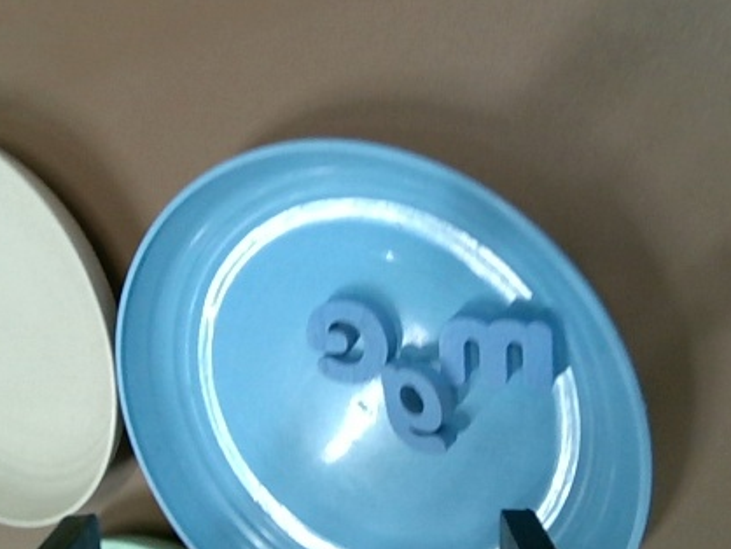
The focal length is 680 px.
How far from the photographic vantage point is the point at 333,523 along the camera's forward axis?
0.267 m

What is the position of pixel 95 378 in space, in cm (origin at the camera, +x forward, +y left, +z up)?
(30.6, 12.4, -4.8)

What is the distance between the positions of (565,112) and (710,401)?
0.095 m

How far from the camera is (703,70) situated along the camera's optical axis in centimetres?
17.9

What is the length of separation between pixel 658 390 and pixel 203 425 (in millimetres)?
174

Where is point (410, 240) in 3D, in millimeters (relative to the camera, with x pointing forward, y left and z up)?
(221, -14, 11)

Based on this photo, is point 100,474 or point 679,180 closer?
point 679,180

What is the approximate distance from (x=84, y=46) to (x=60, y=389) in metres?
0.160

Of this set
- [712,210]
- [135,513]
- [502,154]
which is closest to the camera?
[712,210]

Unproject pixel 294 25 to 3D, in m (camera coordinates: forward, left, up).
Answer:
(0.224, 0.024, 0.083)

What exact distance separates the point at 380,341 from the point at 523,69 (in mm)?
97

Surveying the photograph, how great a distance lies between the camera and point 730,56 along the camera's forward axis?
6.94 inches

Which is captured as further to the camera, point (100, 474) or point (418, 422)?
point (100, 474)

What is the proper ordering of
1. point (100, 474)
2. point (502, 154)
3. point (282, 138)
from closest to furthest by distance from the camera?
point (502, 154)
point (282, 138)
point (100, 474)

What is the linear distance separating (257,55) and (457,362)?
0.125m

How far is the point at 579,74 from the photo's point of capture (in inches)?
7.57

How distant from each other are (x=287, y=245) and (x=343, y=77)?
0.062 m

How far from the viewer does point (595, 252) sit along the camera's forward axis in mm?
204

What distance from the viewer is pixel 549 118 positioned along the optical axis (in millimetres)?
199

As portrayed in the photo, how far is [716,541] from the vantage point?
21.1 centimetres

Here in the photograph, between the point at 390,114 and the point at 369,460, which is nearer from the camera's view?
the point at 390,114

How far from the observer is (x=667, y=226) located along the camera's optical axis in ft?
0.635

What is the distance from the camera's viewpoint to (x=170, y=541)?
319 mm
